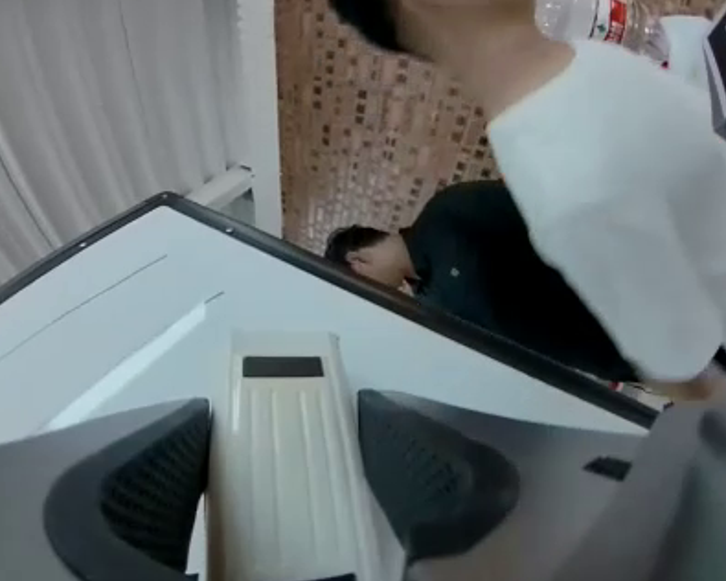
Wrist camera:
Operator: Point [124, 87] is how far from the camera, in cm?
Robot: Approximately 81.3 centimeters.
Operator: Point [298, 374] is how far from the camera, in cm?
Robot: Approximately 10.5 centimeters.
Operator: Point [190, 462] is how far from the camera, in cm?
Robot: Approximately 7.4 centimeters.
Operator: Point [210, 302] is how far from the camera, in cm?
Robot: Approximately 16.7 centimeters.
